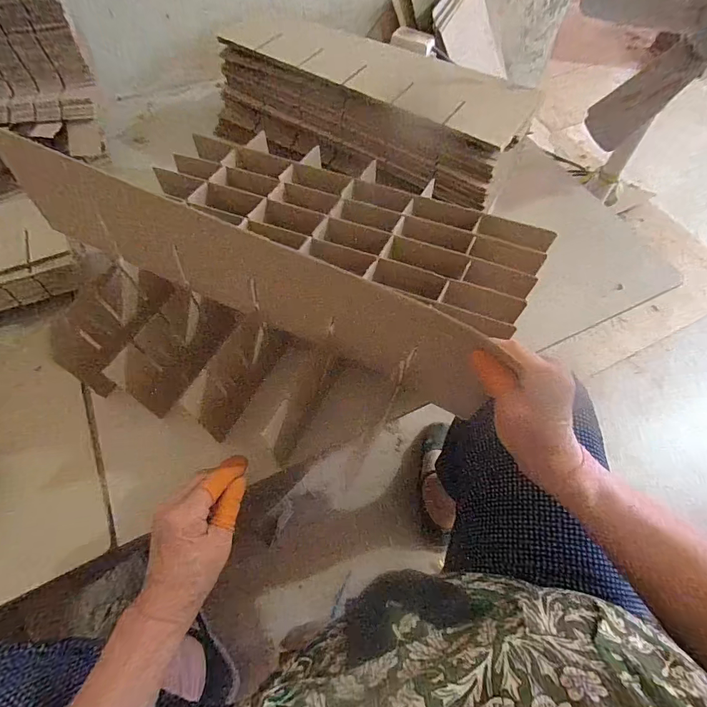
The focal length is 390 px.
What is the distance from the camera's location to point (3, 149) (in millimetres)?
321

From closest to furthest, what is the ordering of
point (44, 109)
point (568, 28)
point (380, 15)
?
point (44, 109) < point (380, 15) < point (568, 28)

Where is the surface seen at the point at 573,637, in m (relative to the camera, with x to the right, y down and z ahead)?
(0.118, 0.152, 0.210)

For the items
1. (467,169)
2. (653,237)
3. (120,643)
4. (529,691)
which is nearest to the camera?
(529,691)

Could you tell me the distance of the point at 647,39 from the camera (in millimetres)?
1517

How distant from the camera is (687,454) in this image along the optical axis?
0.85 m

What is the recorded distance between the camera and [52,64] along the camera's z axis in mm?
559

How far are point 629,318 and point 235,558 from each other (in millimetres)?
1006

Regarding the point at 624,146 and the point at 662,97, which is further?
the point at 624,146

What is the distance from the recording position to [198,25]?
0.71 metres

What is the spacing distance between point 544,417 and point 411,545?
528 mm

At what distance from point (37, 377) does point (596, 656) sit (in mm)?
599

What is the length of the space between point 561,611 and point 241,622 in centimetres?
62.4

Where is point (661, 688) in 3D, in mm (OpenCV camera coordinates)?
(143, 155, 182)

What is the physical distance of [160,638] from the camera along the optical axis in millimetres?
289

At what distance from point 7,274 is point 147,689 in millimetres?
458

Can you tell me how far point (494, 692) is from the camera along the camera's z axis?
0.19 metres

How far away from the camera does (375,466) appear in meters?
0.81

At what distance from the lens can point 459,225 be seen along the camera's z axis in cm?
43.7

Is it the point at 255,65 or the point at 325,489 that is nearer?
the point at 255,65

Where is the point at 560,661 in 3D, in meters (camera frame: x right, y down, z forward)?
(0.104, 0.155, 0.197)

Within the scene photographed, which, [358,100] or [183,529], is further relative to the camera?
[358,100]

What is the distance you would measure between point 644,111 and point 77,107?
84.4 centimetres
